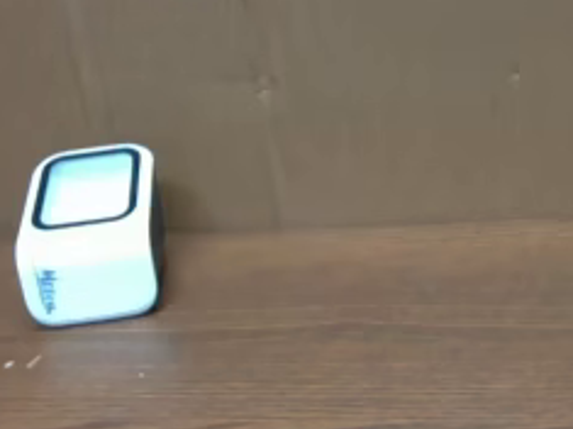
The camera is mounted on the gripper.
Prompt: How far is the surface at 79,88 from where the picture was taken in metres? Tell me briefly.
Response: Looks like 0.657 metres.

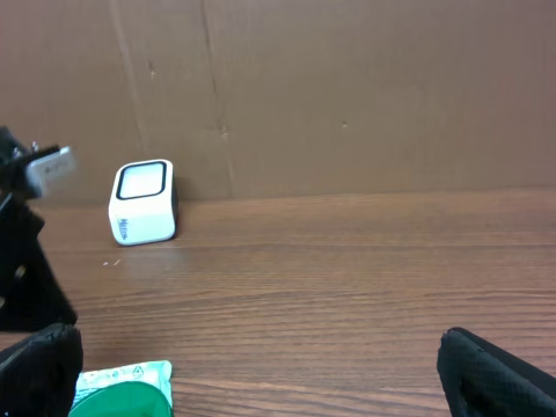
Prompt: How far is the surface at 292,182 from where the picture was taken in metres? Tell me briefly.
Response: Looks like 0.633 metres.

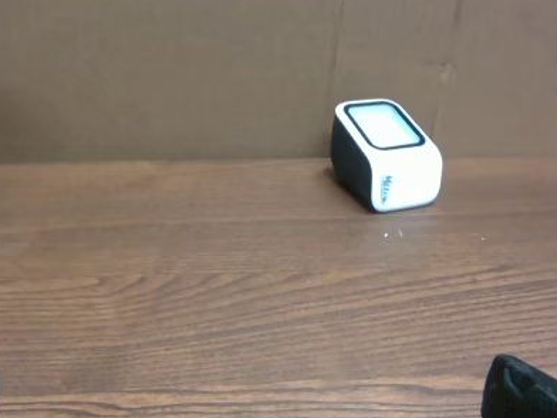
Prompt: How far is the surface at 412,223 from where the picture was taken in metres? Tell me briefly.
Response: Looks like 0.495 metres.

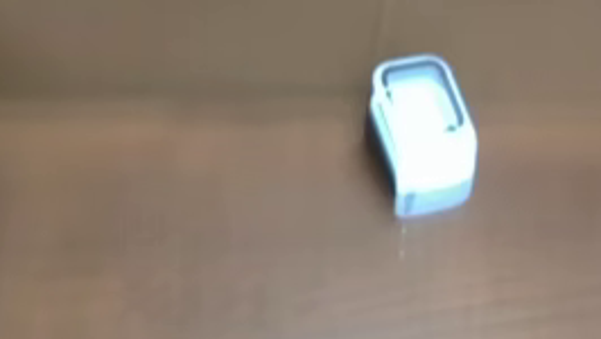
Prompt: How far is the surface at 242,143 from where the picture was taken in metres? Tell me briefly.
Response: Looks like 0.801 metres.

